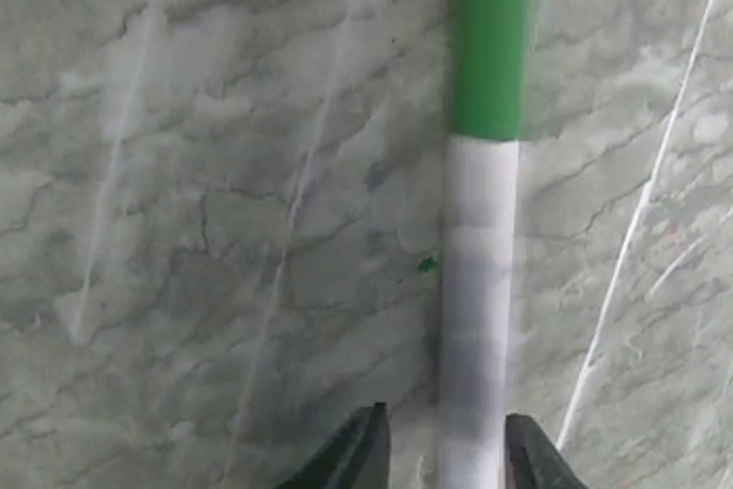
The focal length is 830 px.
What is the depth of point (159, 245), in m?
0.12
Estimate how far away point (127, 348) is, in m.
0.13
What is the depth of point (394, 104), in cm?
13.6
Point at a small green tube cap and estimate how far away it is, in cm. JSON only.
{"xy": [491, 43], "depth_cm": 13.6}
